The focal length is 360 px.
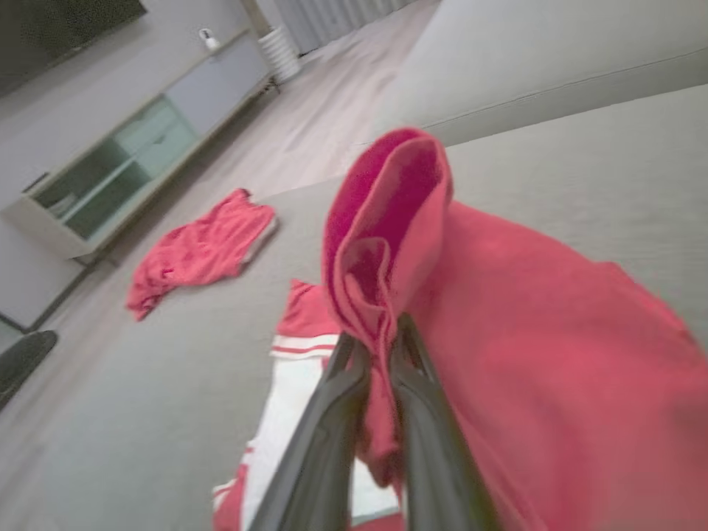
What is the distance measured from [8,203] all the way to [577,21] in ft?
8.202

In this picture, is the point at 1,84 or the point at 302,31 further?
the point at 302,31

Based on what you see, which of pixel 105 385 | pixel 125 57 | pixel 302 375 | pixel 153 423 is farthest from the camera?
pixel 125 57

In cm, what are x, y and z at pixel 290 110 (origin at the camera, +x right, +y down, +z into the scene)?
(-42.4, -104.3, 257.5)

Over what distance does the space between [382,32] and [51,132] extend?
235.5cm

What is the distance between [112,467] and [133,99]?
2.760 meters

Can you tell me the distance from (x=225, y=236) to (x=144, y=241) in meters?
1.929

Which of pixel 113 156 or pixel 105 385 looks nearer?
pixel 105 385

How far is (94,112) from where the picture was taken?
2.277 m

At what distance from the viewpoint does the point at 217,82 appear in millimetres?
2640

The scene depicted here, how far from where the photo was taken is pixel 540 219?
0.256 m

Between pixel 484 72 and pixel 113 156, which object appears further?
pixel 113 156

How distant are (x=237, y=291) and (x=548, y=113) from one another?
469mm

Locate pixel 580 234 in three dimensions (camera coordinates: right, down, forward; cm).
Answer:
(14.7, -2.1, 22.9)

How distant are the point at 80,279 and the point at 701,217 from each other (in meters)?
2.646

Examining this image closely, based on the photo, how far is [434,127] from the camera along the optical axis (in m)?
0.578

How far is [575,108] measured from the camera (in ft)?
1.563

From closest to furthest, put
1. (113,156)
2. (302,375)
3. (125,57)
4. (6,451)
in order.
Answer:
(302,375) → (6,451) → (113,156) → (125,57)

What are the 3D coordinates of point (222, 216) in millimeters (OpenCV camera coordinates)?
(-188, -69, 538)

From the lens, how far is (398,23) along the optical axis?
291.7cm

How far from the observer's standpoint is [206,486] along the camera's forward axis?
259 mm

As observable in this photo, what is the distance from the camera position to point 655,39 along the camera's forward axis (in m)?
0.431

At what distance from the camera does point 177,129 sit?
2375 millimetres
